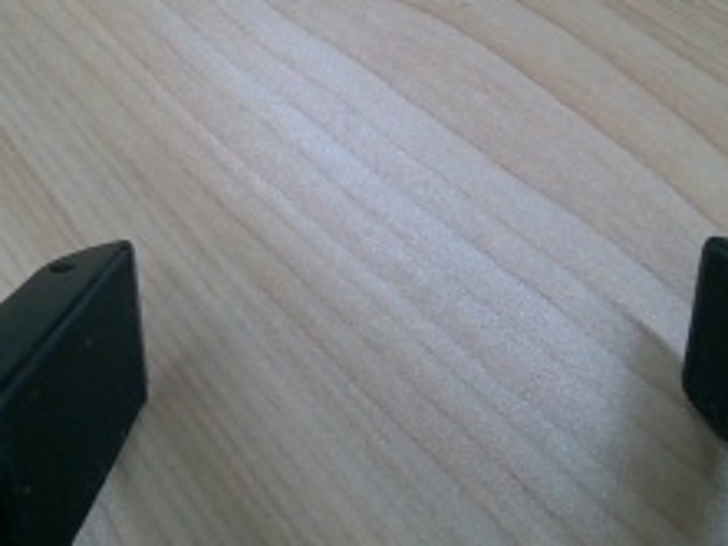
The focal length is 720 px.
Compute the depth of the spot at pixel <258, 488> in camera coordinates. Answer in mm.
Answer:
Roughly 97 millimetres.
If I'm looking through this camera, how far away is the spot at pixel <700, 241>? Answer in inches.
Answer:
Roughly 4.5 inches.
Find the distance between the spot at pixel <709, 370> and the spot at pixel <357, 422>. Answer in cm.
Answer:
Roughly 4.6 centimetres.
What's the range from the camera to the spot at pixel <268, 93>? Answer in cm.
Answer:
Roughly 12.6 centimetres.
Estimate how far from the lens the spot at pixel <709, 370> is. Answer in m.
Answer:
Roughly 0.089 metres.
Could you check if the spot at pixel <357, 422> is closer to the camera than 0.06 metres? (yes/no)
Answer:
No.
